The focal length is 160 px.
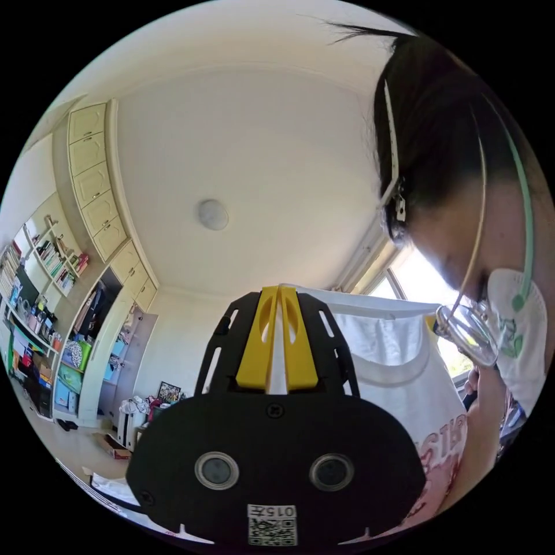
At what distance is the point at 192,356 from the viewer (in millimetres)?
3160

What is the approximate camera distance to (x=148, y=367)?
272.4cm

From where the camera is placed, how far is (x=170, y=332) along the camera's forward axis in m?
3.41

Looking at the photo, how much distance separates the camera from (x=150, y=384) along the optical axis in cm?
249.3

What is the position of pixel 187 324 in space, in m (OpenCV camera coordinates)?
(-2.336, 1.037, 3.627)

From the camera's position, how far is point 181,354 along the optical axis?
3.13 metres

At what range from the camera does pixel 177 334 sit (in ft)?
11.21

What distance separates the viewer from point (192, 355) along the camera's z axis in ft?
10.42

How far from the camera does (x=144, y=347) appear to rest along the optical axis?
297.1 centimetres

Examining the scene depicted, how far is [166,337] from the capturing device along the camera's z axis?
3.31 m
